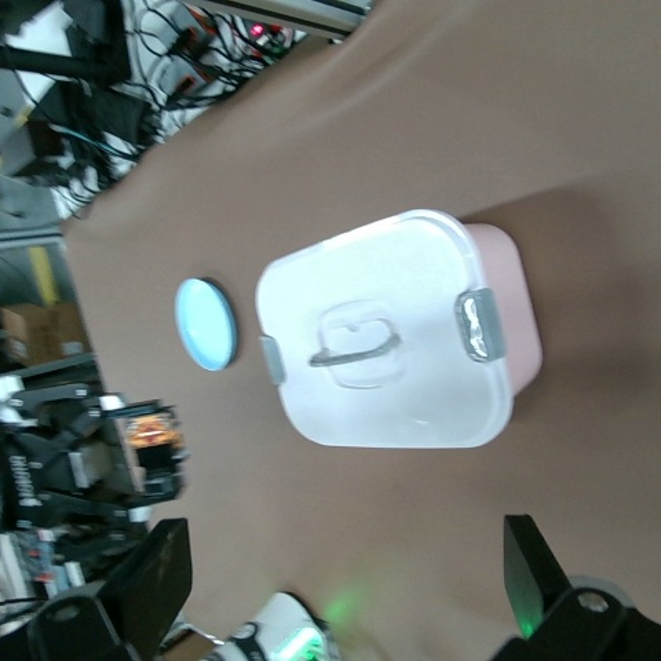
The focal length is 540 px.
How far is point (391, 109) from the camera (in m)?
0.668
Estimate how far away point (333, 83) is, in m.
0.719
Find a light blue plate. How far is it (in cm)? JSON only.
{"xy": [205, 320], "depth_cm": 105.2}
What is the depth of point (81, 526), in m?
0.360
